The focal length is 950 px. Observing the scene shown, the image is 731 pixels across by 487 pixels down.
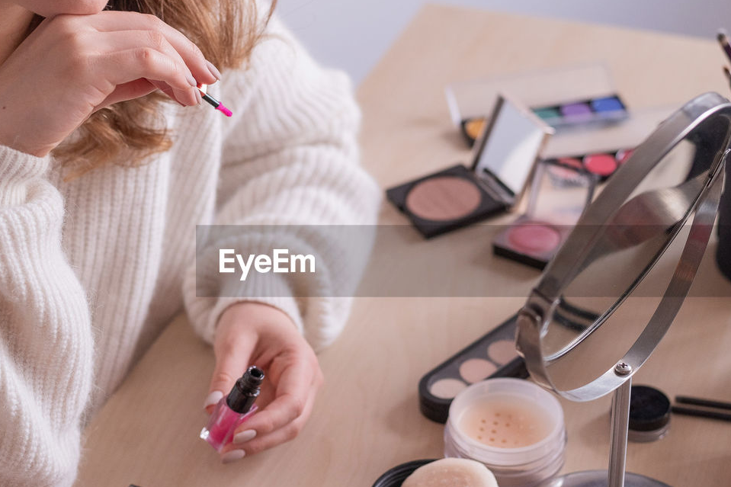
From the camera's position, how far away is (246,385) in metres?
0.66

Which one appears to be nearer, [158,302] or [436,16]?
[158,302]

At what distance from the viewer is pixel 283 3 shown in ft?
5.13

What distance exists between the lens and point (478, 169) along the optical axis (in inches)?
37.8

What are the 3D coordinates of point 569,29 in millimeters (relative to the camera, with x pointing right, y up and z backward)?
(253, 266, -1199)

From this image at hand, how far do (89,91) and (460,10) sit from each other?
748mm

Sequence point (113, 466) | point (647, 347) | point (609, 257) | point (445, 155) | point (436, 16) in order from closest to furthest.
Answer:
point (609, 257)
point (647, 347)
point (113, 466)
point (445, 155)
point (436, 16)

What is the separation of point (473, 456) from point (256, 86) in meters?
0.43

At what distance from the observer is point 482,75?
1115 millimetres

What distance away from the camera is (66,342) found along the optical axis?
629mm

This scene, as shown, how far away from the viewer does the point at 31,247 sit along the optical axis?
600mm

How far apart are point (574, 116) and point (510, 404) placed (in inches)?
16.7

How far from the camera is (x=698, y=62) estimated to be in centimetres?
111

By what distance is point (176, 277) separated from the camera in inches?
36.2

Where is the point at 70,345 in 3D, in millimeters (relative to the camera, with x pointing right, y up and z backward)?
(-197, -68, -632)

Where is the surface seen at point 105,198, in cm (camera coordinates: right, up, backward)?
(-22, 4, -79)

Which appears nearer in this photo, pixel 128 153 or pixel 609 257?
pixel 609 257

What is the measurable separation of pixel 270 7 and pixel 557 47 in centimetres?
47

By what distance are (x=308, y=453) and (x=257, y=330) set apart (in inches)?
4.8

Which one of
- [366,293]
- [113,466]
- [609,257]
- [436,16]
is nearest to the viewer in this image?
[609,257]

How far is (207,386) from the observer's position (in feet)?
2.47

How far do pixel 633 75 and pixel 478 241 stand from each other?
342 millimetres
